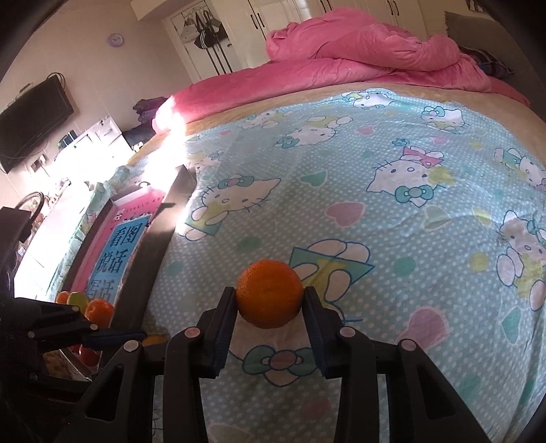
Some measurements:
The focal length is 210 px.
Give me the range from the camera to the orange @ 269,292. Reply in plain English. In this image, the depth of the orange @ 269,292 is roughly 101 millimeters.
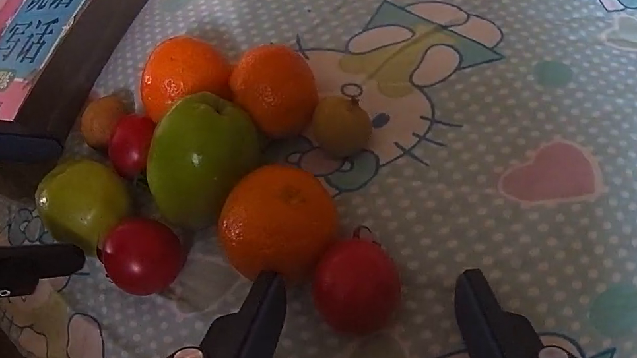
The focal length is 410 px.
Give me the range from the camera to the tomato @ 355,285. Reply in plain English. In this image, the depth of the tomato @ 355,285 is roughly 113 millimeters.
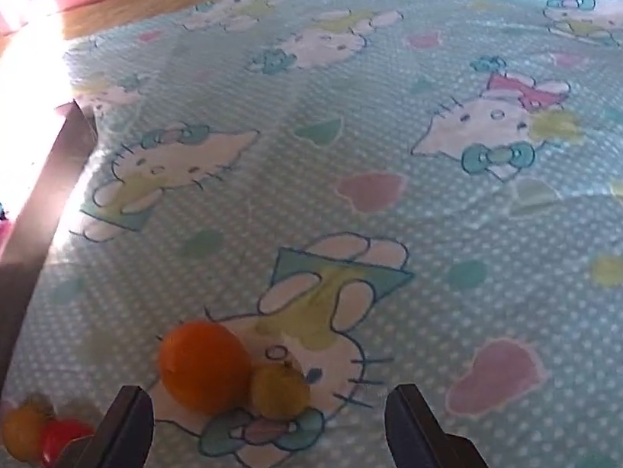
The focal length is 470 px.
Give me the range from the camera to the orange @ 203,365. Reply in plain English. In this image, the depth of the orange @ 203,365 is roughly 170 millimeters.
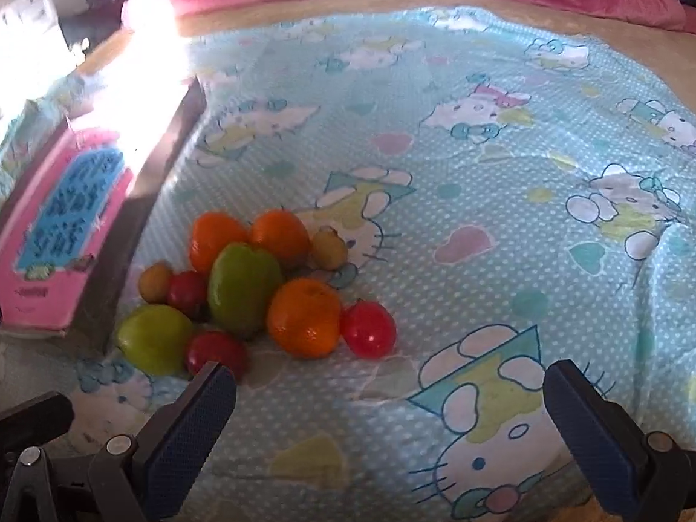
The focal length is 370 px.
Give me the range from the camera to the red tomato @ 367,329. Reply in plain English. In this image, the depth of the red tomato @ 367,329 is roughly 176 millimeters.
